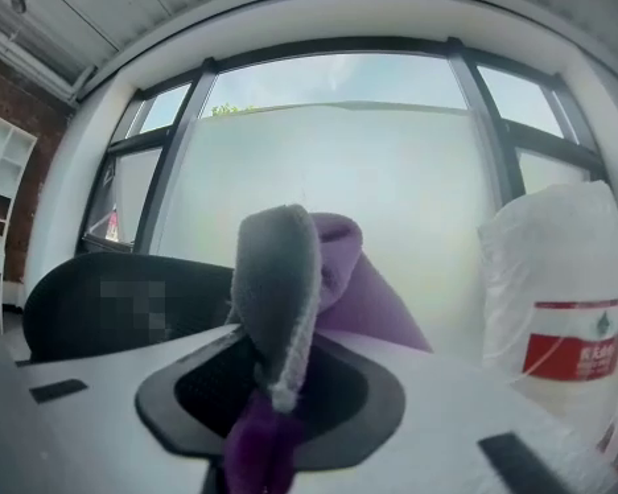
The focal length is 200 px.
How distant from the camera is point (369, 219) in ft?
2.660

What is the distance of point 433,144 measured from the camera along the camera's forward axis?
79.9cm

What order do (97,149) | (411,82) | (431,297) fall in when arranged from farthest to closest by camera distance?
1. (97,149)
2. (411,82)
3. (431,297)

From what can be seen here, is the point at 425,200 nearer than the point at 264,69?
Yes

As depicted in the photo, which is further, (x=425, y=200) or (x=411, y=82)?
(x=411, y=82)

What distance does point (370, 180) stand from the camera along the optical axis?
0.828m

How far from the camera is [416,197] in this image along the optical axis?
0.790m

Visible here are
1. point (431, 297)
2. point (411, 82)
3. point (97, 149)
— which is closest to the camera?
point (431, 297)

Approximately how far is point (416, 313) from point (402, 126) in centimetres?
82.3

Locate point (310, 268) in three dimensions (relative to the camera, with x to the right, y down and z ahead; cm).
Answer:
(0.1, 0.9, 8.3)

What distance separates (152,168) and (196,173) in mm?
535

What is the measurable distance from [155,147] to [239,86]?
774mm

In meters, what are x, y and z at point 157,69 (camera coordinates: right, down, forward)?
(-1.269, -1.565, 1.021)

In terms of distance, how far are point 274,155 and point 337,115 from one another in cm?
38.4

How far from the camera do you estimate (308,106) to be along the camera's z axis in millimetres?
921

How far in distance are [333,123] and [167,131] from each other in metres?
1.092

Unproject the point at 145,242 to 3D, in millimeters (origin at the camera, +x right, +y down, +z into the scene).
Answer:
(-888, -7, 871)

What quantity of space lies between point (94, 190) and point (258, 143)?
1568 millimetres

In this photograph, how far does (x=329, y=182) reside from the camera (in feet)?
2.803

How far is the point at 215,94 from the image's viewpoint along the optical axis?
1.098m

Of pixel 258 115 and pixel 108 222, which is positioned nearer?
pixel 258 115

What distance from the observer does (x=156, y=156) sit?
1.111 metres

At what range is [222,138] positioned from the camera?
98.5 cm
